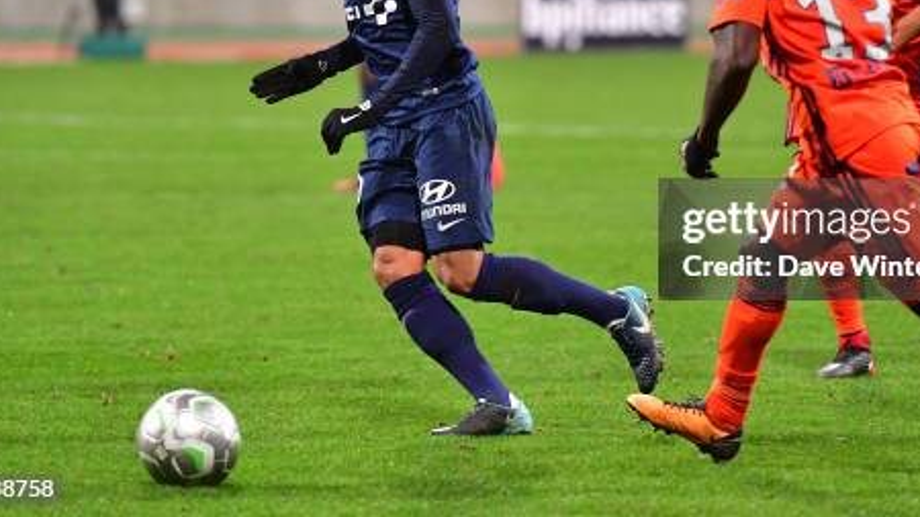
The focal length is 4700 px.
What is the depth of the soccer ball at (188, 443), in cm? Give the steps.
Opposite edges: (134, 437), (241, 437)
Actual size ≈ 29.4 cm
Size in the image = 241 - 134 = 107 px
Distance = focal length × actual size / size in the image = 4700 × 29.4 / 107 = 1291.4 cm
